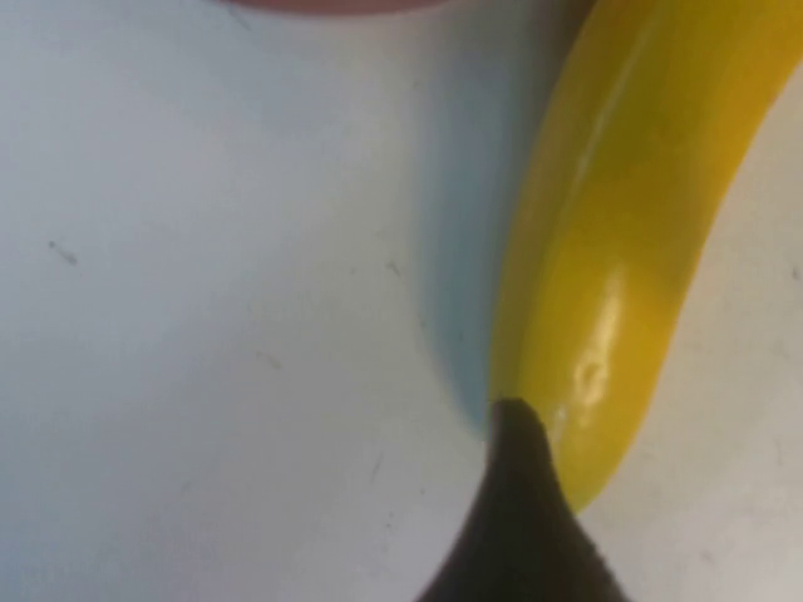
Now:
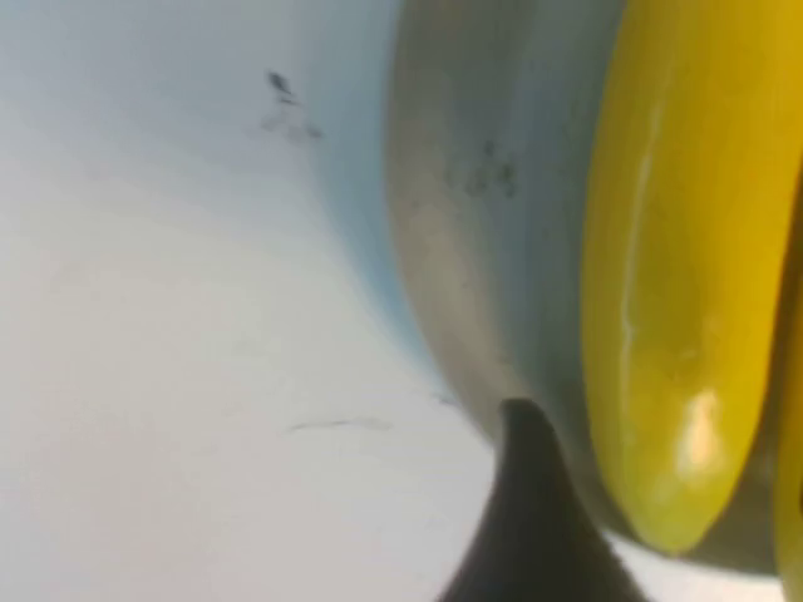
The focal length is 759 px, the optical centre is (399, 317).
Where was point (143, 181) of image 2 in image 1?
out of view
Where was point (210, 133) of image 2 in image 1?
out of view
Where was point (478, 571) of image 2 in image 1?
on the gripper
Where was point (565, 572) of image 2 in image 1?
on the gripper
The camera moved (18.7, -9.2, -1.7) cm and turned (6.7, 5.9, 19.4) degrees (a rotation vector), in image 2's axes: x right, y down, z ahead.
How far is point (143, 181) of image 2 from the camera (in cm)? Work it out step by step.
Same point in image 1: out of view, so can't triangulate
Estimated depth ≈ 18.3 cm
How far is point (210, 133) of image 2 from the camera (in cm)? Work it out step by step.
Same point in image 1: out of view, so can't triangulate
Estimated depth ≈ 18.0 cm
